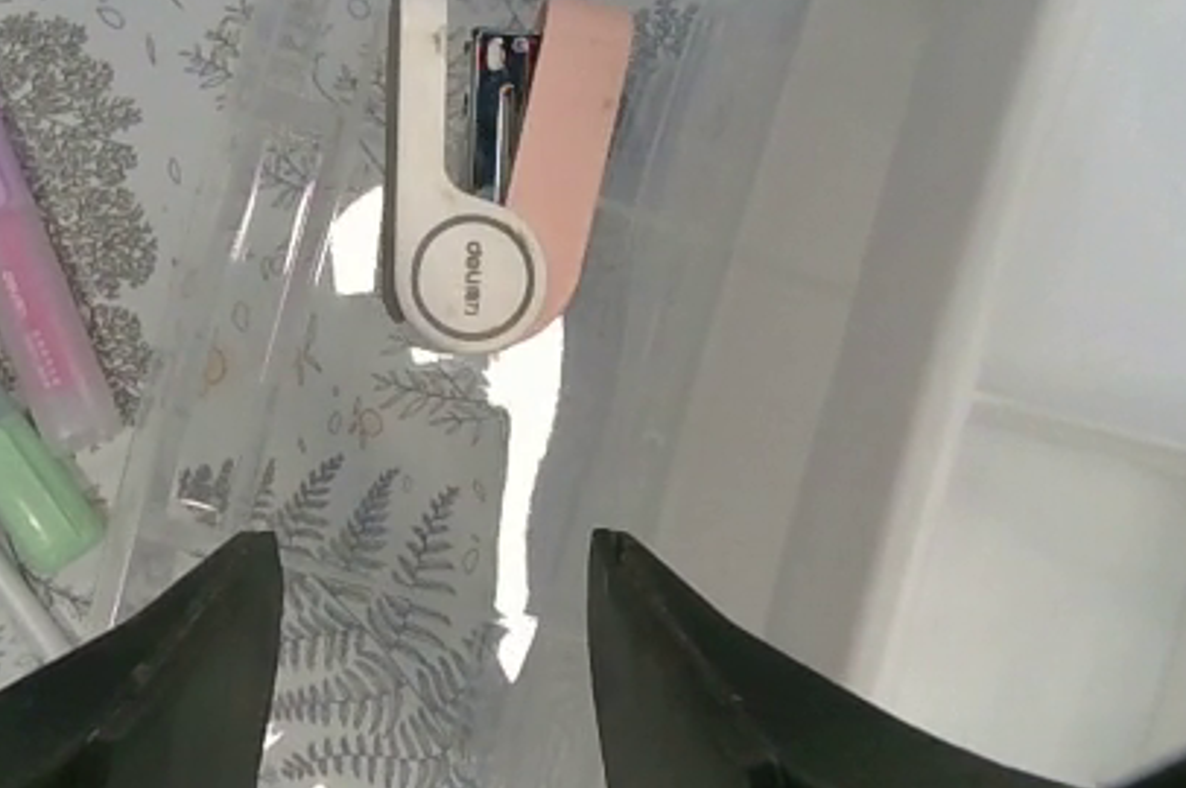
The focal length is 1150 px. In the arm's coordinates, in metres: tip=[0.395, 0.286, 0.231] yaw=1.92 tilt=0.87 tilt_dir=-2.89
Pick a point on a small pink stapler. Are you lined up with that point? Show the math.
Small pink stapler: at (483, 237)
Spot straight below the gripper: (362, 468)
Gap right in the image ~ 0.013 m
Gap up in the image ~ 0.047 m
Image right, in the arm's axes = (cos(yaw), sin(yaw)) = (cos(1.92), sin(1.92)) = (-0.342, 0.940)
Image up, in the arm's axes = (-sin(yaw), cos(yaw)) = (-0.940, -0.342)
Move = gap right * image right + gap up * image up = 0.013 * (-0.342, 0.940) + 0.047 * (-0.940, -0.342) = (-0.049, -0.004) m
Goal = tip + move = (0.395, 0.286) + (-0.049, -0.004) = (0.346, 0.282) m
Distance to move = sqrt((-0.049)**2 + (-0.004)**2) = 0.049 m
Lined up (within 0.02 m)? 0.049 >= 0.02, so no
